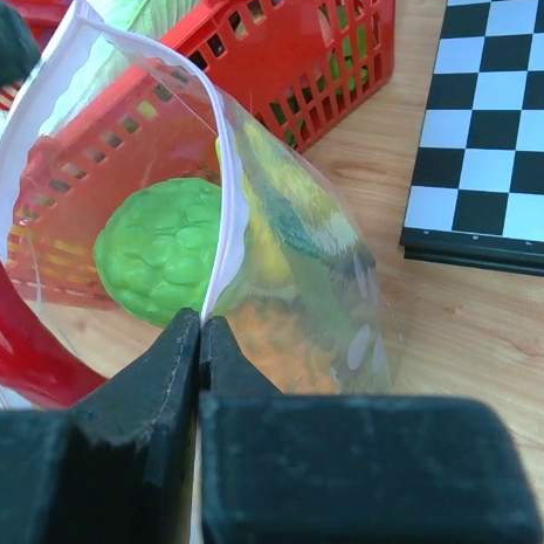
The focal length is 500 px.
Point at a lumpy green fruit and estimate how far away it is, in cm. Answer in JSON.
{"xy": [156, 240], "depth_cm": 23.5}
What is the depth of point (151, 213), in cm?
23.9
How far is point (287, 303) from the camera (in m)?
0.19
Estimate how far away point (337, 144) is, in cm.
49.2
